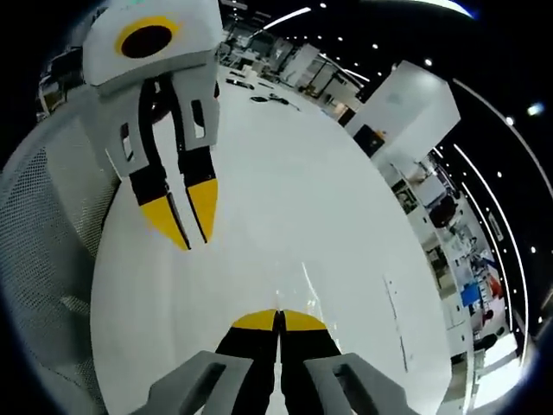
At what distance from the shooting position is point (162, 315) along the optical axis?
0.500 feet

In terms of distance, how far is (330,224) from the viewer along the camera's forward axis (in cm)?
40.8

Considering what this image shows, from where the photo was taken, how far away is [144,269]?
16.8 centimetres

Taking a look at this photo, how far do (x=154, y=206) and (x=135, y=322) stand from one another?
13.7 cm

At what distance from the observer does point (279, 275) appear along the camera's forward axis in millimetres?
264

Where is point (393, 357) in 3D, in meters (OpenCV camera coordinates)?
(0.273, 0.317, 0.273)

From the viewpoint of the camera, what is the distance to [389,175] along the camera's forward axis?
7.485ft

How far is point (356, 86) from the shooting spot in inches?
164.79

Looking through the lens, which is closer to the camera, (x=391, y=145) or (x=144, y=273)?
(x=144, y=273)

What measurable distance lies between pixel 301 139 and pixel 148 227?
0.593 metres

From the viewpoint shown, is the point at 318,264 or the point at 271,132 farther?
the point at 271,132

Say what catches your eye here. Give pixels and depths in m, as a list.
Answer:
- bag (309, 280): 0.287 m

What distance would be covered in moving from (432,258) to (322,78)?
6.092 metres

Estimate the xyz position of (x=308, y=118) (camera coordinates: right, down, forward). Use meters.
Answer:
(0.176, -0.593, 0.906)

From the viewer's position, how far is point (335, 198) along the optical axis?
49.6 centimetres

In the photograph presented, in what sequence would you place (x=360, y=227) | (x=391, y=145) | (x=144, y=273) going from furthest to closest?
(x=391, y=145) > (x=360, y=227) > (x=144, y=273)

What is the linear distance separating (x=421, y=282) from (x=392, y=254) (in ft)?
0.848

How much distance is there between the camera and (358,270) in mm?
370
